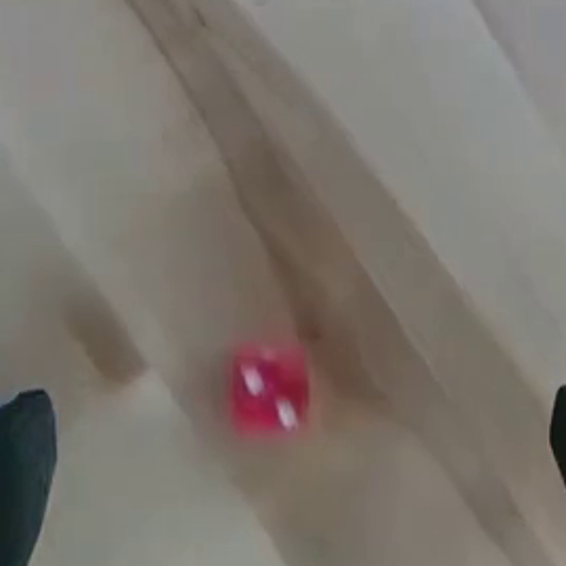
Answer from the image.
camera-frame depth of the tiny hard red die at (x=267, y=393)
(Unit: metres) 0.128 m.
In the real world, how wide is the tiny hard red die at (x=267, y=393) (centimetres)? 1.5 cm.
